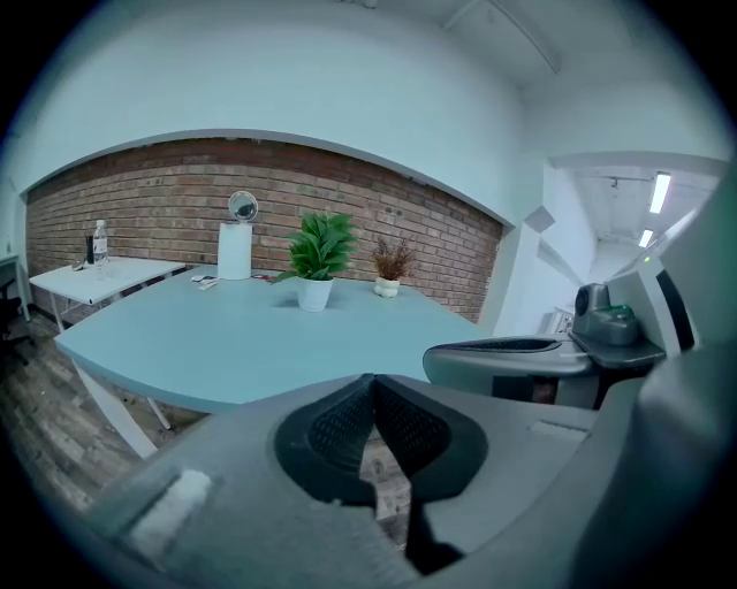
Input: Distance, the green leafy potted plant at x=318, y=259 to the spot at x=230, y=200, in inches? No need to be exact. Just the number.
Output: 22
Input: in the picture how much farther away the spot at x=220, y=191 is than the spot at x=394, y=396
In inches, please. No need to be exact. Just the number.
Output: 21
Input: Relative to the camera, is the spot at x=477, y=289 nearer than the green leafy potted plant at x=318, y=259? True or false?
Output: false
